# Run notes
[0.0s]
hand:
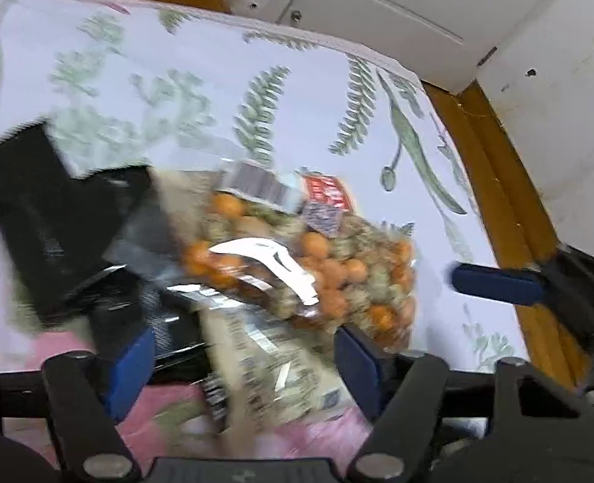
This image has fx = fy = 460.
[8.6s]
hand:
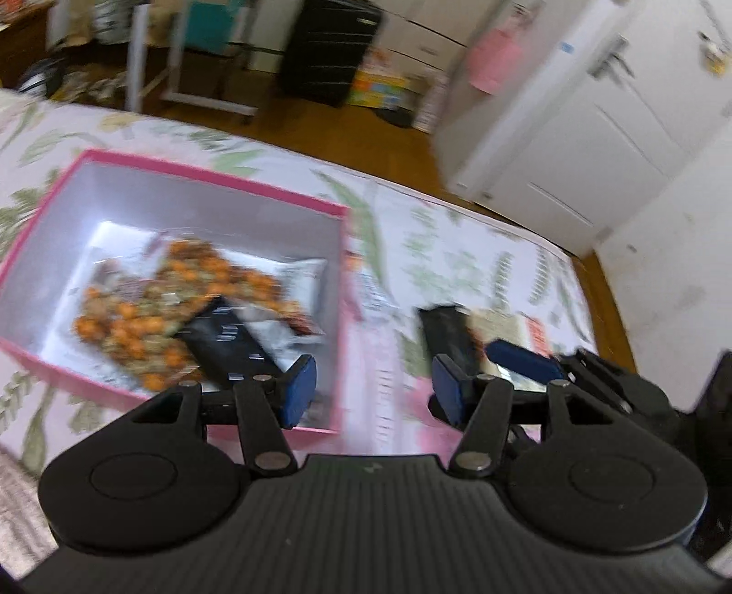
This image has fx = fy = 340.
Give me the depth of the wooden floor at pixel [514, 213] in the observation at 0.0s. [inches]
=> 59.7 in.
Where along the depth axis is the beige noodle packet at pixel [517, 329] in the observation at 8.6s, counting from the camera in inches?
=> The beige noodle packet at pixel [517, 329] in the observation at 8.6s sits about 16.3 in away.
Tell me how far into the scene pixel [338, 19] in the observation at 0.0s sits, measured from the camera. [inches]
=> About 51.5 in from the camera.
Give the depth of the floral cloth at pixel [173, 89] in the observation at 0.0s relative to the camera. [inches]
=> Roughly 13.4 in from the viewpoint.
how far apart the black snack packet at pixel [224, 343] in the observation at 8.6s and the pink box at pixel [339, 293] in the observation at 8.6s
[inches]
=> About 4.0 in, straight-line.
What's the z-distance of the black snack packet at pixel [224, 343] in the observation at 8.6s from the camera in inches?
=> The depth is 9.4 in.
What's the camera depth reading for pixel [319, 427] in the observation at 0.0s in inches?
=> 10.6 in.
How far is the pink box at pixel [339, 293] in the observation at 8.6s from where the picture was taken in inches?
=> Somewhere near 11.1 in.
